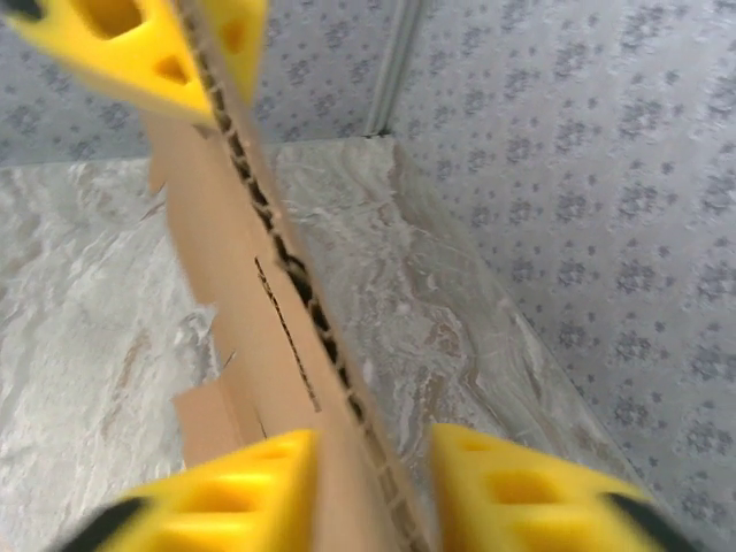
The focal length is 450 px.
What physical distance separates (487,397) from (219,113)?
53.3 centimetres

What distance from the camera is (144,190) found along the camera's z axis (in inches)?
25.34

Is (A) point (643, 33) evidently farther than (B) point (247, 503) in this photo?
Yes

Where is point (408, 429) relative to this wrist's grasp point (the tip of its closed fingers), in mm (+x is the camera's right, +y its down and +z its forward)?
(44, 139, 417)

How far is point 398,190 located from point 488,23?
27.9 centimetres

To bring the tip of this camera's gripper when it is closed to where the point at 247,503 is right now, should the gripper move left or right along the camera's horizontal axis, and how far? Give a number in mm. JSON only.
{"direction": "left", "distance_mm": 21}

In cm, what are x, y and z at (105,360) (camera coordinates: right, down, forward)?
(-28.6, 9.1, 48.1)

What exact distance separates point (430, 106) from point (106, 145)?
538mm

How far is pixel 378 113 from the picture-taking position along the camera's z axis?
883 millimetres

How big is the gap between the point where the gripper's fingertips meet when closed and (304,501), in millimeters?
22

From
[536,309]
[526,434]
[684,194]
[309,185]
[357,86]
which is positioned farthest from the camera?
[357,86]

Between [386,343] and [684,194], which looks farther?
[386,343]

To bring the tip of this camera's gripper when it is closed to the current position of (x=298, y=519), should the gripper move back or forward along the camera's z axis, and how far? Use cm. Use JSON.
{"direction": "back", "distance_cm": 2.3}

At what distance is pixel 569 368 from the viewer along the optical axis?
62.1cm

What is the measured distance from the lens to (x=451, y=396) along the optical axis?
21.67 inches

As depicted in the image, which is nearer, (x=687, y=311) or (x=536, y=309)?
(x=687, y=311)

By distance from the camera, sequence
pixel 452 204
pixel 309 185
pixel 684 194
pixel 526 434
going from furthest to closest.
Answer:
pixel 452 204, pixel 309 185, pixel 526 434, pixel 684 194

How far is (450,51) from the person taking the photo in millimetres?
707

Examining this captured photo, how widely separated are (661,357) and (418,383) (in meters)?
0.278

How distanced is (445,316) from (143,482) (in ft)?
1.323

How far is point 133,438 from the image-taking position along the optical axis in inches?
17.36

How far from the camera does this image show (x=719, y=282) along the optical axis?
436 mm

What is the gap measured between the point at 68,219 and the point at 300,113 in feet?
1.393

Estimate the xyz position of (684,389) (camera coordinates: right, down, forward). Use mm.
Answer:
(345, 123, 486)

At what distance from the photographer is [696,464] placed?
19.38 inches

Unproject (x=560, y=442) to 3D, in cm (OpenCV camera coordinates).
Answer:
(23.3, 20.2, 54.4)

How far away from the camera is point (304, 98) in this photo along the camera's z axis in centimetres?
80.0
